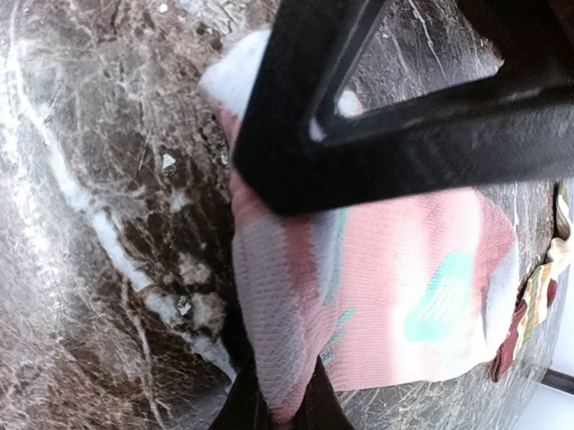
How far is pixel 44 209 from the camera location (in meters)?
0.063

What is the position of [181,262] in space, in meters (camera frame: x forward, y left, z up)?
(0.082, 0.027, -0.013)

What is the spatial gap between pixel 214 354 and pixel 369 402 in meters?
0.088

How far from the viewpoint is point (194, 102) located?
81 millimetres

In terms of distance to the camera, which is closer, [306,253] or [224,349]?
[306,253]

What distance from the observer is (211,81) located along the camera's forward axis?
8.1 centimetres

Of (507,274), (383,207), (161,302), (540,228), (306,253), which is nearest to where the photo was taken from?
(306,253)

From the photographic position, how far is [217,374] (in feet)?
0.292

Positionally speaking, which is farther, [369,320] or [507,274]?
[507,274]

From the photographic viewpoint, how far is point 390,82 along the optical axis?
11.6 centimetres

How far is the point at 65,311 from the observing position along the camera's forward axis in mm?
67

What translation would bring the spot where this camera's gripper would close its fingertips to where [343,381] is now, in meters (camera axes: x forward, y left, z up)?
(0.010, -0.024, -0.011)

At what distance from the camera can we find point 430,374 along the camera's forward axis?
0.134m

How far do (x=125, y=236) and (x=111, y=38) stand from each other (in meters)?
0.055

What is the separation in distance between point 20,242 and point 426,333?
15.7 centimetres

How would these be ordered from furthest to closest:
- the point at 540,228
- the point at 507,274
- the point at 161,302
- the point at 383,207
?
the point at 540,228 → the point at 507,274 → the point at 383,207 → the point at 161,302

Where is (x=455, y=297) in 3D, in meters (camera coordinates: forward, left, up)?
(0.129, -0.086, -0.040)

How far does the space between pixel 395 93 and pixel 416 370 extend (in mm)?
129

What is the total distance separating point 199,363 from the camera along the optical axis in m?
0.086

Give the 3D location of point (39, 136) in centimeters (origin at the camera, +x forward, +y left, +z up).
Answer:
(6.1, 6.2, 2.0)

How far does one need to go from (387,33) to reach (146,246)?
129 mm

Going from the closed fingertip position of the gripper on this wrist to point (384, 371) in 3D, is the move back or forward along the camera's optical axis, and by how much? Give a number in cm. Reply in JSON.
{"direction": "forward", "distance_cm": 2.1}

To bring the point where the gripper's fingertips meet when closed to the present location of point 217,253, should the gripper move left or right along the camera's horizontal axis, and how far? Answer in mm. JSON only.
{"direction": "left", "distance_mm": 18}

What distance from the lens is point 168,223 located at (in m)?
0.080

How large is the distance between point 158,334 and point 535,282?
0.339 metres

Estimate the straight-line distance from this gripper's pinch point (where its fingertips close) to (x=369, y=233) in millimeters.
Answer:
55

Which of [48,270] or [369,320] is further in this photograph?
[369,320]
